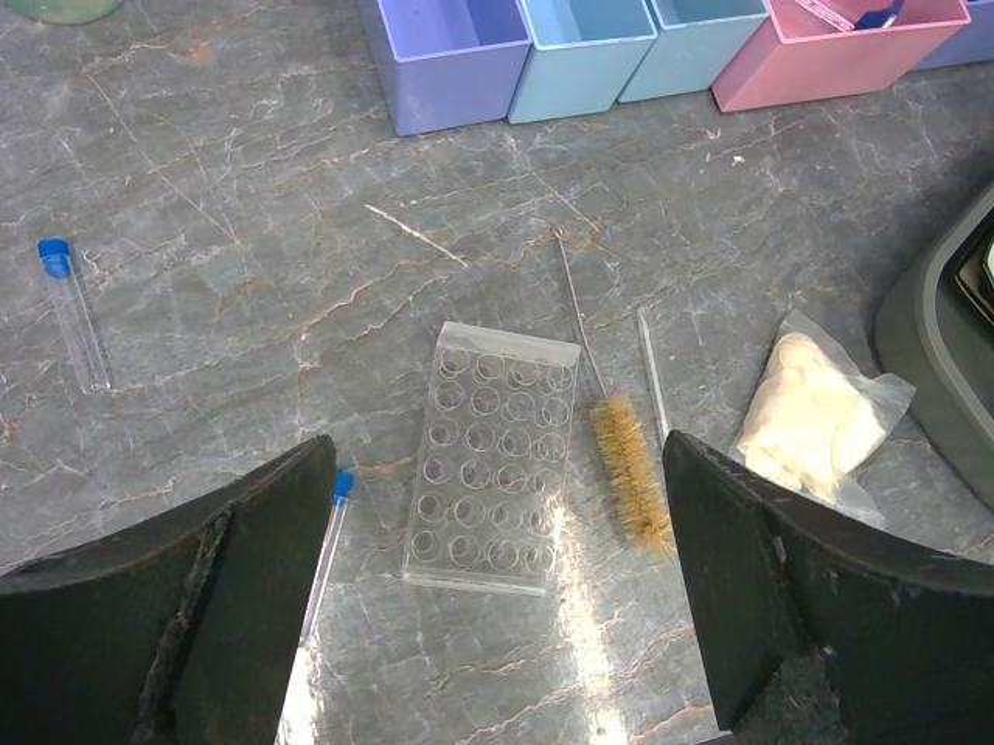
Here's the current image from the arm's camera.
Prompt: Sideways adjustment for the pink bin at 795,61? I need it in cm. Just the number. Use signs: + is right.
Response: +18

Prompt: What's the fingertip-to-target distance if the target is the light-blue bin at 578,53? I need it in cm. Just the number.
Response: 27

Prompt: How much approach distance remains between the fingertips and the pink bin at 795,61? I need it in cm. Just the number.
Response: 31

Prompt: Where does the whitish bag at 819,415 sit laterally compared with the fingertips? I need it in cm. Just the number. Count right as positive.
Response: +19

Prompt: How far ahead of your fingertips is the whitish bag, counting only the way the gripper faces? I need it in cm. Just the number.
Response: 13

